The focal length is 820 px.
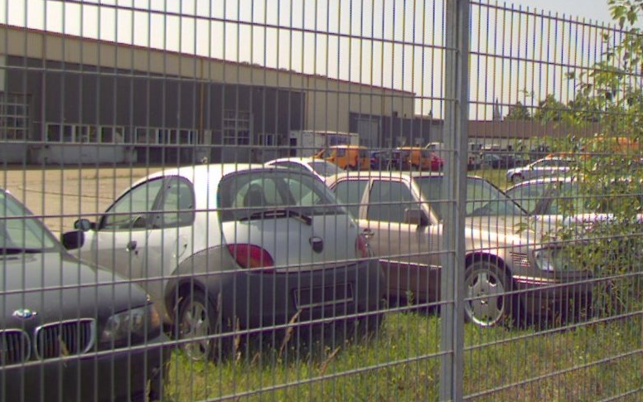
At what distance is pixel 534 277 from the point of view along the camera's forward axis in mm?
6657

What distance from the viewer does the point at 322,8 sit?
2.90 m

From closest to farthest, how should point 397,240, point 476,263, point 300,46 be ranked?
1. point 300,46
2. point 476,263
3. point 397,240

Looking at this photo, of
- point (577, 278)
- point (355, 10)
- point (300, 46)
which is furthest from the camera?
point (577, 278)

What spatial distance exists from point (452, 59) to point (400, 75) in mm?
341

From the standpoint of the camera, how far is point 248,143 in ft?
8.89

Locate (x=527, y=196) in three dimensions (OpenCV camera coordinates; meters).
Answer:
(0.92, -0.02, 3.62)

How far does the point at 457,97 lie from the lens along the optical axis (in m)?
3.23

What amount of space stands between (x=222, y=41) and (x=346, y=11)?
55 centimetres

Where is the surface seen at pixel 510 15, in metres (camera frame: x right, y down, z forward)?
(0.77, -0.73, 3.28)

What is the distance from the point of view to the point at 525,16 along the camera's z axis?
11.5 feet

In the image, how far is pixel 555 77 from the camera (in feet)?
11.8

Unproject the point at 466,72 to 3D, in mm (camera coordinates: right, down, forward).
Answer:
(592, -504, 3302)

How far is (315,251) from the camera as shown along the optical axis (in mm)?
5945

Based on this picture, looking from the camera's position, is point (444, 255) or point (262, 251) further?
point (444, 255)

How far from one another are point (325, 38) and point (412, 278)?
16.8 feet

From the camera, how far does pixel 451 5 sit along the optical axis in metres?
3.22

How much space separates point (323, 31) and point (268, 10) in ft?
0.69

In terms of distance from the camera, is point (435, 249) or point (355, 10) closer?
point (355, 10)

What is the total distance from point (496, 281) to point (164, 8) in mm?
5053

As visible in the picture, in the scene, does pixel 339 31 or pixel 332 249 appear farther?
pixel 332 249

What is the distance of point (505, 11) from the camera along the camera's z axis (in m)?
3.42

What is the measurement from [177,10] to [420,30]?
1.02 metres
